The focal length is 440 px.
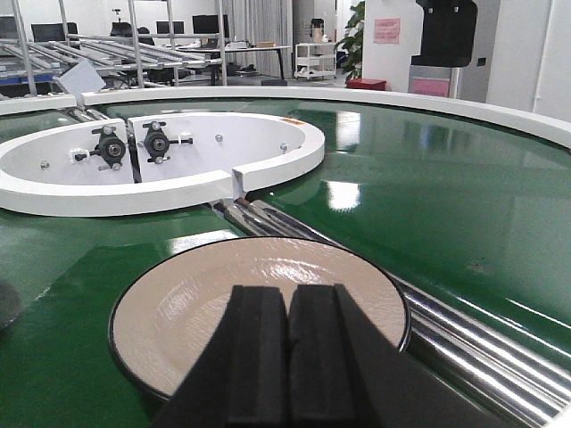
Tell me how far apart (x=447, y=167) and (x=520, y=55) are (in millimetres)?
2457

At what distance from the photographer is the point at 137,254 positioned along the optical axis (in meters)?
0.508

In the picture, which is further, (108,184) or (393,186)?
(108,184)

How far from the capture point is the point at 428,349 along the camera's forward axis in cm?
36.2

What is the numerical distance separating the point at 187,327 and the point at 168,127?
0.825m

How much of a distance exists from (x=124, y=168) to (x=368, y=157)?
584 mm

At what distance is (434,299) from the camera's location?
1.389 ft

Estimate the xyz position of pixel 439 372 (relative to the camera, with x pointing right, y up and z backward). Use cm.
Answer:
(11.8, -13.2, -33.9)

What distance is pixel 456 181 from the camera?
738mm

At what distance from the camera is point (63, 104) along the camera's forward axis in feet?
4.654

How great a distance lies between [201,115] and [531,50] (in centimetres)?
248.6

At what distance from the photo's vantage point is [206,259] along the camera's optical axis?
0.409 meters

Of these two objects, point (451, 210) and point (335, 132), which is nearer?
point (451, 210)

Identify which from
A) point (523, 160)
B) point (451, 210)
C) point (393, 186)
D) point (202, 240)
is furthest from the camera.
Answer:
point (523, 160)

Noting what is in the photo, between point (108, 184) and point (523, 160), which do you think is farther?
point (108, 184)

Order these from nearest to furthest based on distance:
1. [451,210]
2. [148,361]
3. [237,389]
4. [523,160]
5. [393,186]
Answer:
1. [237,389]
2. [148,361]
3. [451,210]
4. [393,186]
5. [523,160]

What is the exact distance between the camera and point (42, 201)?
0.593m

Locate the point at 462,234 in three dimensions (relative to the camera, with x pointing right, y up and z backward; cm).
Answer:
(22.0, -4.4, -55.1)

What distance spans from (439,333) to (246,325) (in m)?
0.330

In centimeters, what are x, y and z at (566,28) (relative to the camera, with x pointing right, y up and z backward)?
(164.8, 100.8, -258.9)

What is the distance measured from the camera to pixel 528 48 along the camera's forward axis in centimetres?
274.7

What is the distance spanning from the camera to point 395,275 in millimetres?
466

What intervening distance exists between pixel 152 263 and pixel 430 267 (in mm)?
304
